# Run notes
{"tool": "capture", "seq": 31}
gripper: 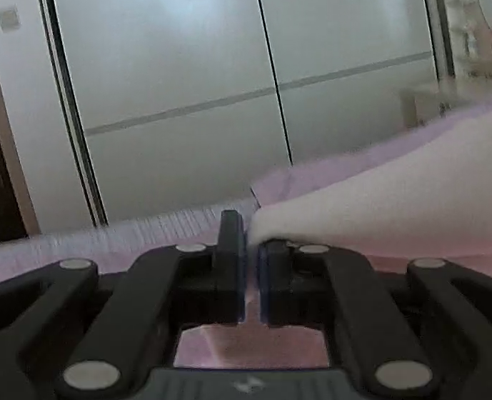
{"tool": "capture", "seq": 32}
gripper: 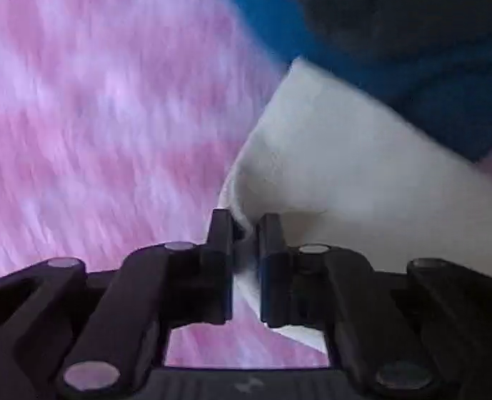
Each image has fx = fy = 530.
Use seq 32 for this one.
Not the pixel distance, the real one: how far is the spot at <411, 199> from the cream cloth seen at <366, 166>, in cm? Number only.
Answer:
2
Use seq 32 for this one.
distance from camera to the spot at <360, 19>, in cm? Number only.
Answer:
15
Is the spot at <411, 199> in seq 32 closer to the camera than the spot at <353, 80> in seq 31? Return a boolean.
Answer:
true
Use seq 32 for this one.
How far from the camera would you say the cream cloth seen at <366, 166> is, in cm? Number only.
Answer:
17
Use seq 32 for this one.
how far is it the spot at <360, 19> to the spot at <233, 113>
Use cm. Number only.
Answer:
6
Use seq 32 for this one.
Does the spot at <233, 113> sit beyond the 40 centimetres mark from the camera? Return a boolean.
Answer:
false
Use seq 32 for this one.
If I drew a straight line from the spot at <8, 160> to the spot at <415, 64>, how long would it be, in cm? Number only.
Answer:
14
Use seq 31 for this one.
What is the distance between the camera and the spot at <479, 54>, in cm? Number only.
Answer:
200
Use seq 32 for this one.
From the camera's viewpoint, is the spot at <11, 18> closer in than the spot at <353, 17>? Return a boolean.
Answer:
false
